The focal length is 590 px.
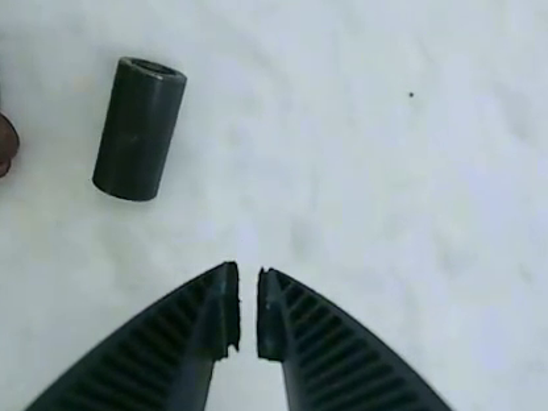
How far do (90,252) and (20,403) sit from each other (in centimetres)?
6.3

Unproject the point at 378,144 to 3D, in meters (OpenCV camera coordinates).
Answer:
(0.029, -0.017, 0.162)

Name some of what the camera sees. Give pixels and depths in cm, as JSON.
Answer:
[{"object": "loose sleeve", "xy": [137, 129], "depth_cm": 14.7}]

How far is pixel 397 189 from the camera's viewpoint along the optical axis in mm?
167

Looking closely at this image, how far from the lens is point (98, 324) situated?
18.6cm

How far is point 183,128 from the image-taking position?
163mm

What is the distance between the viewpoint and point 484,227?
0.170 meters

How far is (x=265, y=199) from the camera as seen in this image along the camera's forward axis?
0.169 meters

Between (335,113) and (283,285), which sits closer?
(283,285)

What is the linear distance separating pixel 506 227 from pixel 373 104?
0.172 feet

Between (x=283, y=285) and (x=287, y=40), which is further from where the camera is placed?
(x=287, y=40)

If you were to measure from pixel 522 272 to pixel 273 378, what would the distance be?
0.083 metres

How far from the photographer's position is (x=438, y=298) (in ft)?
0.585

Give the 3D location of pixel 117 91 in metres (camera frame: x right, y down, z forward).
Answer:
(-0.038, -0.028, 0.145)

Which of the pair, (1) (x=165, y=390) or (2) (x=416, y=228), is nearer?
(1) (x=165, y=390)

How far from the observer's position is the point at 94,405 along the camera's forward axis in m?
0.090

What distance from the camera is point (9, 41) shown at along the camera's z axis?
0.514ft

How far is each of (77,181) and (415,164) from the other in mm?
96
